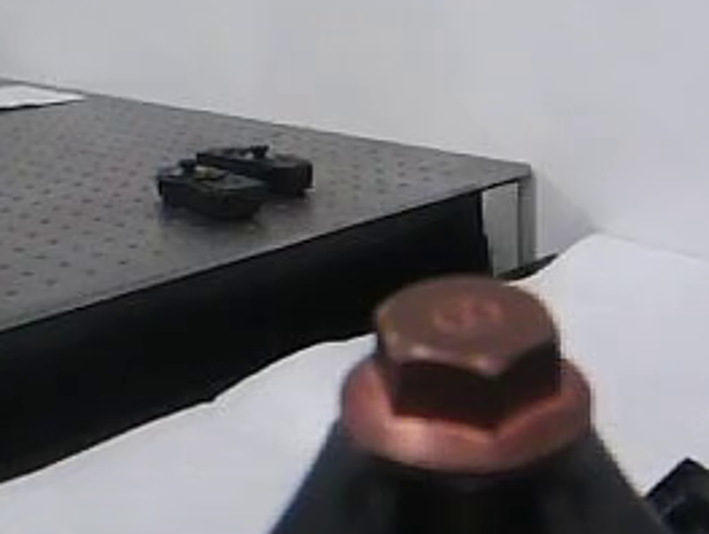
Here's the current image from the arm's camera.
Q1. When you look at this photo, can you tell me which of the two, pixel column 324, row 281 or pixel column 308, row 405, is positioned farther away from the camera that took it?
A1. pixel column 324, row 281

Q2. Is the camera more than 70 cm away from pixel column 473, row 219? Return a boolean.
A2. true

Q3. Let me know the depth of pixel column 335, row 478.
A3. 10.3 cm

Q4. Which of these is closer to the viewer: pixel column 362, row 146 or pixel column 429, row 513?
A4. pixel column 429, row 513

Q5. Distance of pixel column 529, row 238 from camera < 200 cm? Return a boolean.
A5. true

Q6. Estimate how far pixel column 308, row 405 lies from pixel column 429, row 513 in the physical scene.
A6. 64.1 cm

